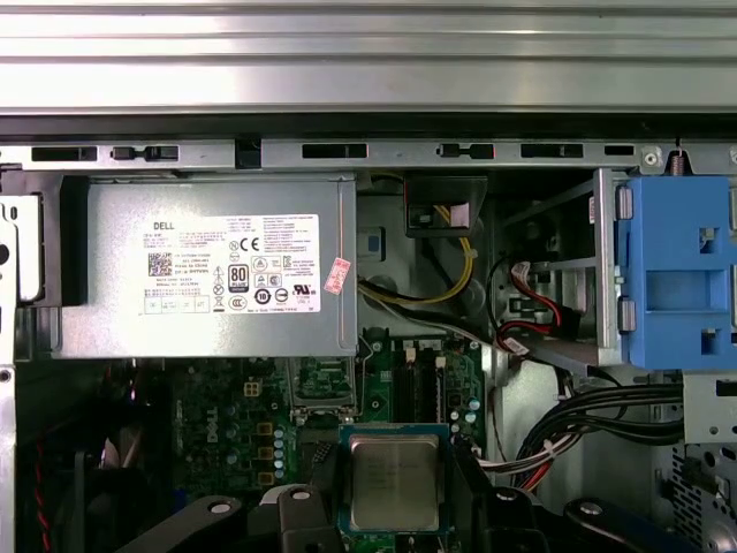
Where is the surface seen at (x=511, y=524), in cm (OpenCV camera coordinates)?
(3.1, 5.3, 9.9)

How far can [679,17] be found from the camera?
0.596 ft

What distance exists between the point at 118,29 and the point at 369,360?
0.813ft

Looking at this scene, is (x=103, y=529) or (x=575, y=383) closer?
(x=103, y=529)

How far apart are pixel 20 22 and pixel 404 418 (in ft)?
0.993

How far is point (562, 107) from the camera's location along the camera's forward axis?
0.603ft

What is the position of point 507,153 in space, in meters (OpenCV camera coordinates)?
(0.059, -0.054, 0.192)

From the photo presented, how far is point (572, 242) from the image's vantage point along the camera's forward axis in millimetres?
240

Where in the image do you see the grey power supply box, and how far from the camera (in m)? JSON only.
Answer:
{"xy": [207, 266], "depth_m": 0.198}

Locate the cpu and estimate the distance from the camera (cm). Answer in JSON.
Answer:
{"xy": [393, 482], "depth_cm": 15.1}

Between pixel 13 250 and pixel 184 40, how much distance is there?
4.30 inches

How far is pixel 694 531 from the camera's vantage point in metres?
0.327

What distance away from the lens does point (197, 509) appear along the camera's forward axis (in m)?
0.100

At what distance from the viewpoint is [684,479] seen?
33.7cm

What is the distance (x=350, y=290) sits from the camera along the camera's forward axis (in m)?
0.199

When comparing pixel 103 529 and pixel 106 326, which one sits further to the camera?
pixel 103 529

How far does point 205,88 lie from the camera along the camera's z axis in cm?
17.9

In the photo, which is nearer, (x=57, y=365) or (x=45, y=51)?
(x=45, y=51)

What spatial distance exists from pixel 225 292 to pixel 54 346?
77 millimetres
